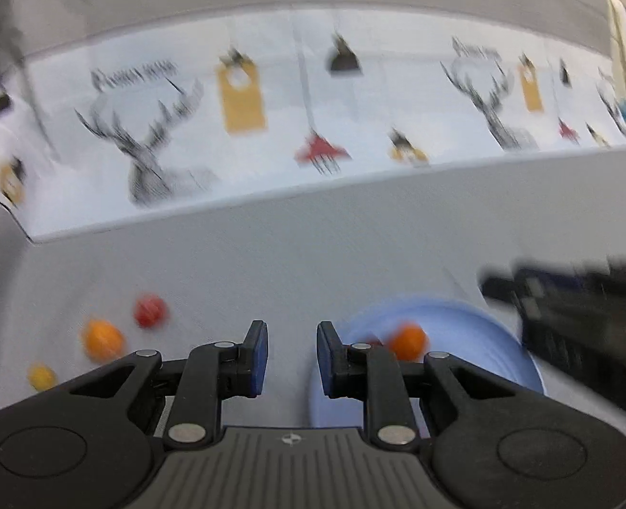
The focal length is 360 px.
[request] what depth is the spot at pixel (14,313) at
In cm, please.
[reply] About 29.4 centimetres
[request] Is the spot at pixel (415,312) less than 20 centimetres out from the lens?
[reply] No
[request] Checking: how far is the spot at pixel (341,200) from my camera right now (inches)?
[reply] About 18.1 inches
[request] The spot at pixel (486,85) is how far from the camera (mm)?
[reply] About 596 millimetres
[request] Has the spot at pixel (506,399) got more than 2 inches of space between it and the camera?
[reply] Yes
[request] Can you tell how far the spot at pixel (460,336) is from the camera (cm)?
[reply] About 30.9 centimetres
